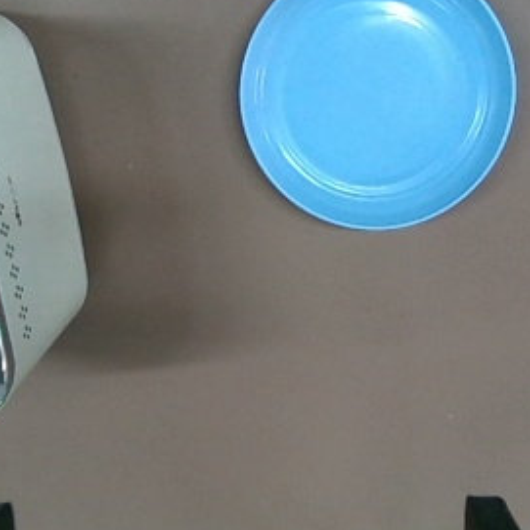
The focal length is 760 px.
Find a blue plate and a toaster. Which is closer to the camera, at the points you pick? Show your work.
Blue plate: pixel (378, 88), depth ≈ 55.7 cm
Toaster: pixel (14, 221), depth ≈ 46.0 cm
Compare the depths: 46.0 < 55.7
Closer to the camera: toaster
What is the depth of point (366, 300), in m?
0.610
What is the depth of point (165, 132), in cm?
57.6
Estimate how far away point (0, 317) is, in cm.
43.3
